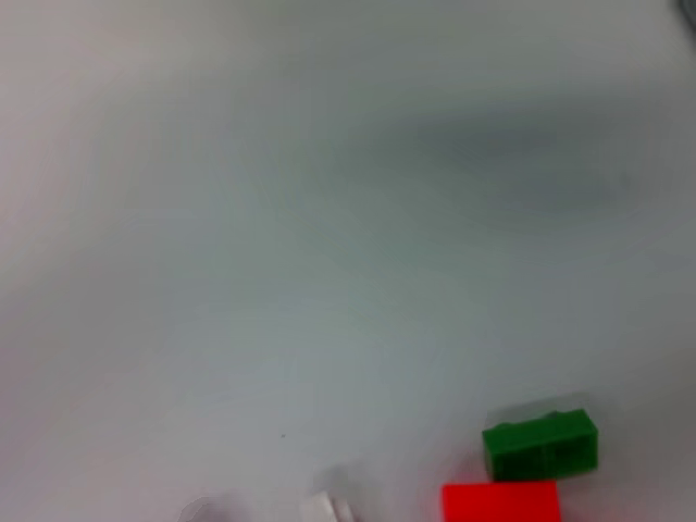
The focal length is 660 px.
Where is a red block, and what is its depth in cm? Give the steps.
Pixel: (500, 504)
Edge pixels: (440, 501), (559, 501)
Apparent size = 559 − 440 = 119 px
Real size ≈ 3.2 cm
Depth = focal length × real size / apparent size = 660 × 3.2 / 119 = 17.7 cm
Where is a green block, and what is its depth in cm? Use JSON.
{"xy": [541, 444], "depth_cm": 18.7}
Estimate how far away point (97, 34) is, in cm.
28.5
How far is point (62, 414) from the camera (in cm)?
21.4
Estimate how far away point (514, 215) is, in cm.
23.5
